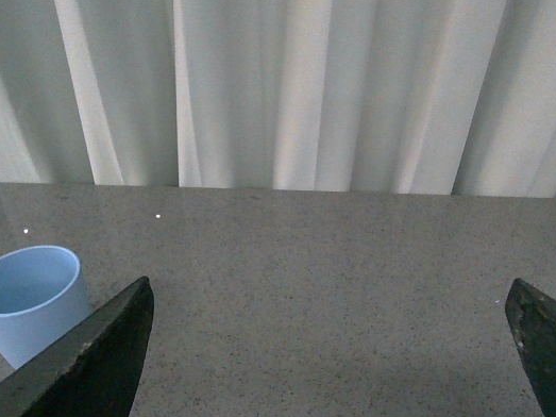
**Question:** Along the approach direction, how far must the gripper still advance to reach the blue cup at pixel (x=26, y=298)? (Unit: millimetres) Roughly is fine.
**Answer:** 204

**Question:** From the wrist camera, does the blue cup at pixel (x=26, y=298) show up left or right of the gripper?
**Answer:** left

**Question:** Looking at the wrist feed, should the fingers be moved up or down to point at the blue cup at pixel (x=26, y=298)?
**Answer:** down

